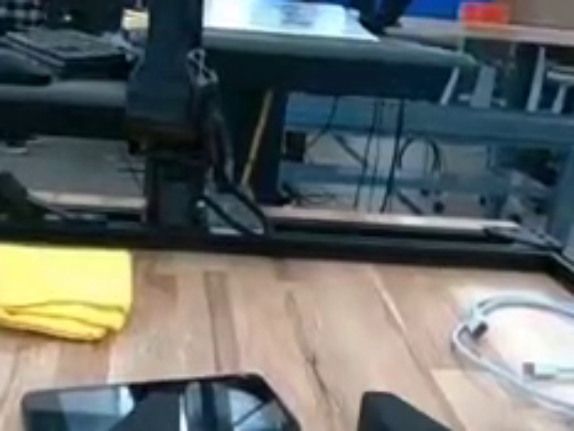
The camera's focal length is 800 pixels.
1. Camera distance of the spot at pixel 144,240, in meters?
The spot at pixel 144,240 sits about 0.769 meters away.
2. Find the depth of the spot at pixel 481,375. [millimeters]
Depth: 567 millimeters.
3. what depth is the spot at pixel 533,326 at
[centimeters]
Somewhere near 68.1 centimeters.
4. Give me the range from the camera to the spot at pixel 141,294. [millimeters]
Around 632 millimeters.
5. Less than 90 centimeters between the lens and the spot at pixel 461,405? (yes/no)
yes
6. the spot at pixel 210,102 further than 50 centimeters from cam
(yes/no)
yes
